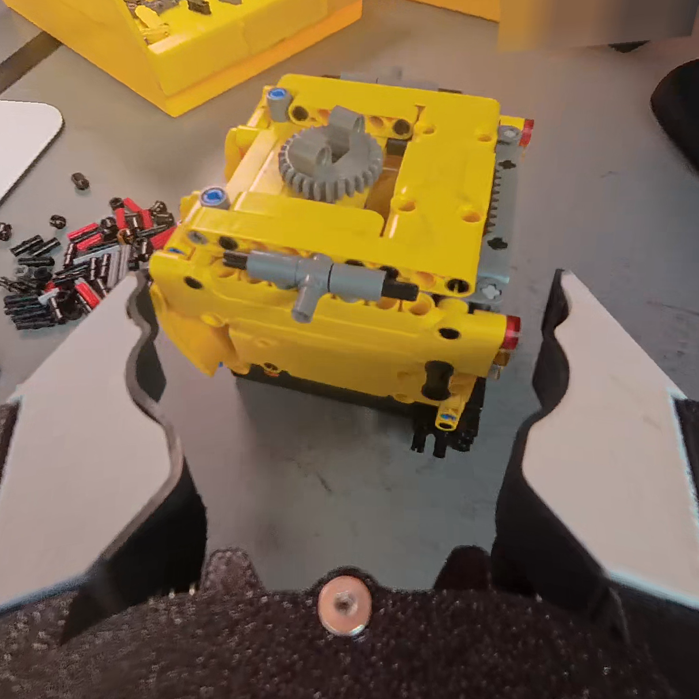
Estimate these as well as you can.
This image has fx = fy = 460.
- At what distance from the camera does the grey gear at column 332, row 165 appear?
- 12.6 cm.
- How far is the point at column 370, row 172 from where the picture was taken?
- The point at column 370, row 172 sits about 12.5 cm away.
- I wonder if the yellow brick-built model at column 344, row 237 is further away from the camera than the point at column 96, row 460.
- yes
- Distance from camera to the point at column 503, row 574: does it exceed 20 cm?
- no
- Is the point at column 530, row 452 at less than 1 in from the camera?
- no
